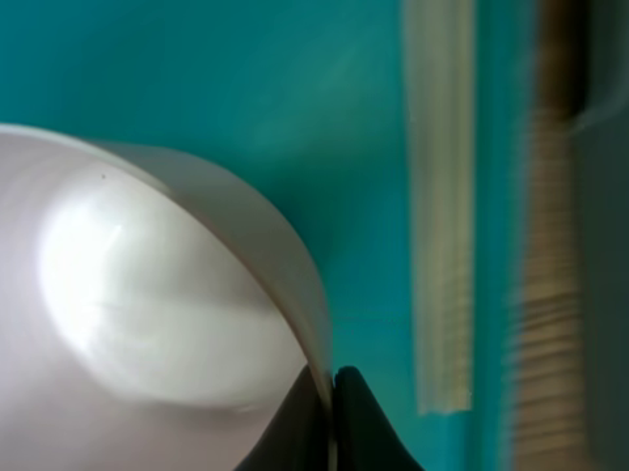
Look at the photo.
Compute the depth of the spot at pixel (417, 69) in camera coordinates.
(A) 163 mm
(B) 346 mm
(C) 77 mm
A

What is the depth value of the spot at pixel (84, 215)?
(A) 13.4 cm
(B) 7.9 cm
A

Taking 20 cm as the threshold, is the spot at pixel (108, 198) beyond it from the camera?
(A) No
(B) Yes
A

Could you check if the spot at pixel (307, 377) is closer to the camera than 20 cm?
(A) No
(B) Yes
B

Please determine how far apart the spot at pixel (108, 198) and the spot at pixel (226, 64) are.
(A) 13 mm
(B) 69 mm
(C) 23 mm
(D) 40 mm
B

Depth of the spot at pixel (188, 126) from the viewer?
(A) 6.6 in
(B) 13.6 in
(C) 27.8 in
A

